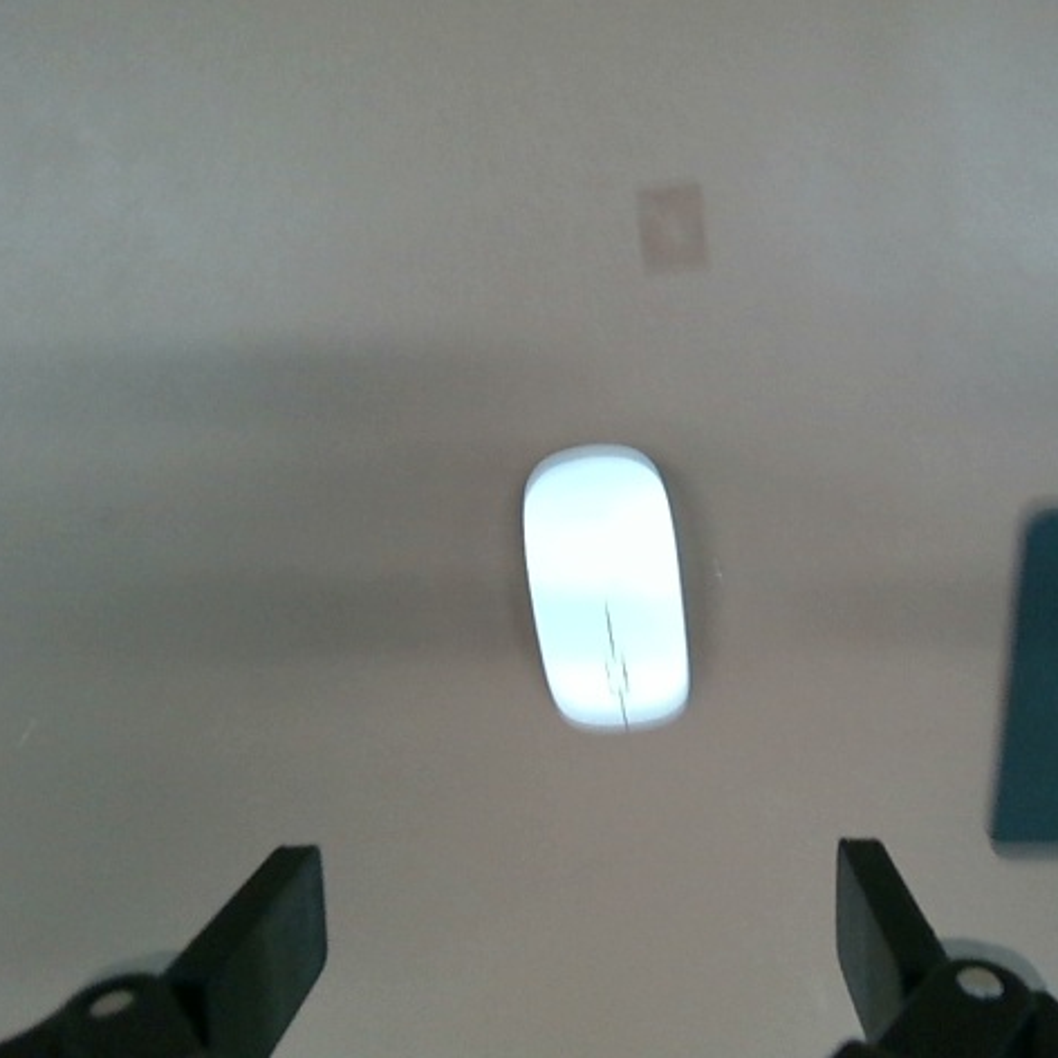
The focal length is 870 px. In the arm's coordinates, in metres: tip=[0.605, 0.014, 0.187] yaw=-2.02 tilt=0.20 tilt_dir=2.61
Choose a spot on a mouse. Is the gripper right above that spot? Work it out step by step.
Mouse: pixel (599, 536)
Spot straight below the gripper: (619, 560)
Error right in the picture ~ -0.007 m
Error up in the picture ~ 0.010 m
Picture right, in the arm's axes = (cos(yaw), sin(yaw)) = (cos(-2.02), sin(-2.02)) = (-0.434, -0.901)
Picture up, in the arm's axes = (-sin(yaw), cos(yaw)) = (0.901, -0.434)
Move = error right * picture right + error up * picture up = -0.007 * (-0.434, -0.901) + 0.010 * (0.901, -0.434) = (0.012, 0.002) m
Goal = tip + move = (0.605, 0.014) + (0.012, 0.002) = (0.617, 0.016) m
Distance to move = sqrt(0.012**2 + 0.002**2) = 0.012 m
Lined up (within 0.02 m)? 0.012 < 0.02, so yes
